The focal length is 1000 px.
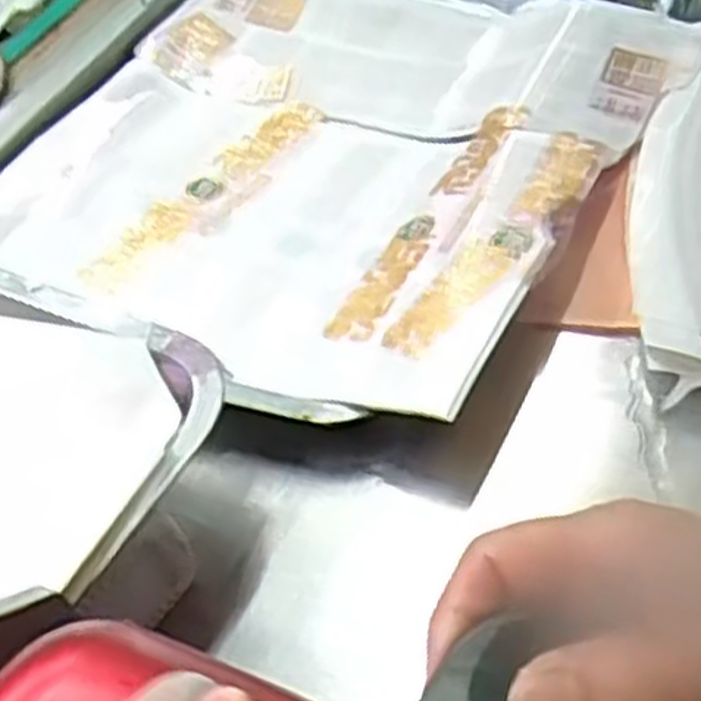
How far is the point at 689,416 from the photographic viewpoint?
0.413 meters

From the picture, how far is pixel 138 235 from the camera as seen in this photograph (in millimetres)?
542

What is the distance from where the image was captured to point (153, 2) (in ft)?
2.201

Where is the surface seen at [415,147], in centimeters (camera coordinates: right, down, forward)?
(3.6, -11.2, 54.7)

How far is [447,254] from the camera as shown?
45.9cm

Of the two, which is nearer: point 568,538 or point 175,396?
point 568,538

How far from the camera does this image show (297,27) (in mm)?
648

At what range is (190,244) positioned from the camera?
1.740 ft

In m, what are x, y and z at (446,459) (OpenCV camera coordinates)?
(0.041, 0.046, 0.427)

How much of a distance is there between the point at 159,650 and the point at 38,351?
7.54 inches

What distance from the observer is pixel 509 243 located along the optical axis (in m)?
0.450

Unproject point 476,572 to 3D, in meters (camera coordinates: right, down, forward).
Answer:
(0.033, 0.058, 0.263)

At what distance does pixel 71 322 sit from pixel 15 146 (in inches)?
8.06

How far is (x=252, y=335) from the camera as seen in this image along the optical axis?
481mm

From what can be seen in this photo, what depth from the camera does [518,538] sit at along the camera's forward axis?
26.3 cm

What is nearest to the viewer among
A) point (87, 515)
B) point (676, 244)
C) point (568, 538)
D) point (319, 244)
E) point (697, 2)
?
point (568, 538)

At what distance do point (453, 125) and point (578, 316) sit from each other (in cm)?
15.7

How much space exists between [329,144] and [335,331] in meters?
0.156

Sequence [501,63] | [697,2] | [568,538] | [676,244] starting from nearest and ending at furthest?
[568,538] < [676,244] < [501,63] < [697,2]

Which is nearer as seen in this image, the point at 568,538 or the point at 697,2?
the point at 568,538

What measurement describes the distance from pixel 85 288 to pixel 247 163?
0.377 ft

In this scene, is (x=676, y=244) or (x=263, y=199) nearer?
(x=676, y=244)

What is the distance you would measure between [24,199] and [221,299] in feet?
0.454
